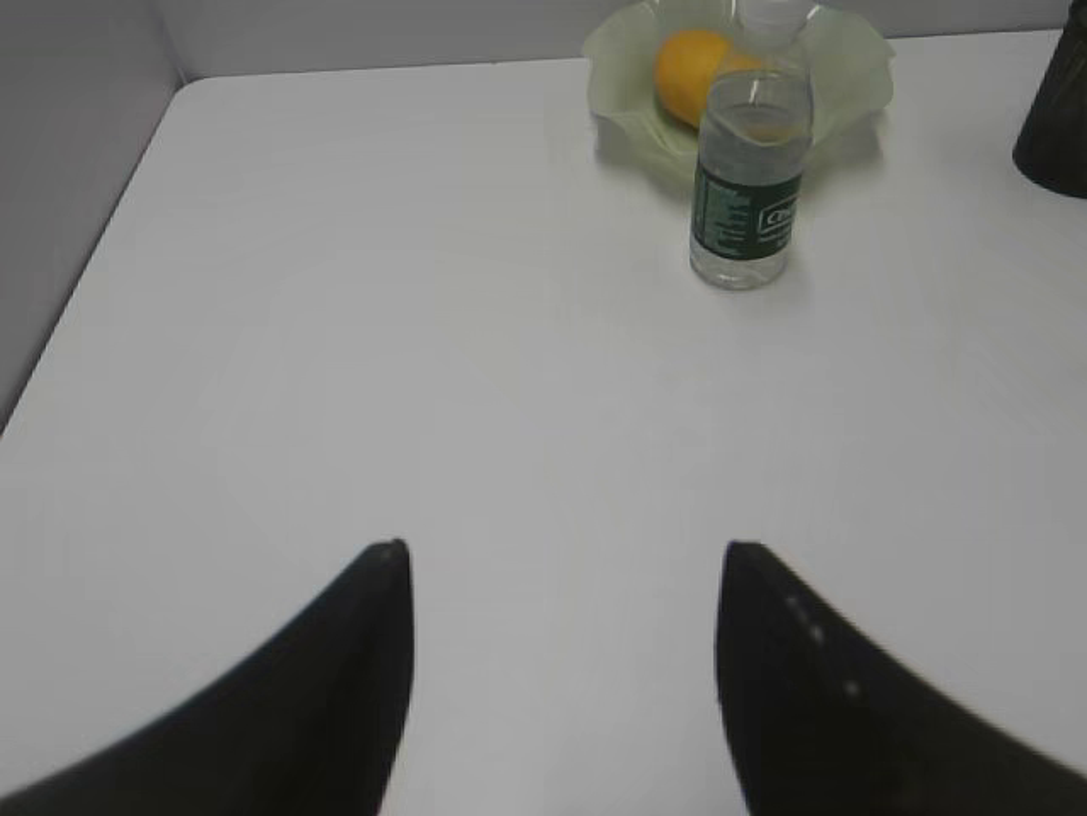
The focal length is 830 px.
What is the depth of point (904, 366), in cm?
45.5
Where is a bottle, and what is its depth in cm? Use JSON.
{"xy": [756, 119], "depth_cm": 42.6}
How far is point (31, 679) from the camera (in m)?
0.363
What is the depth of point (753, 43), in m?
0.407
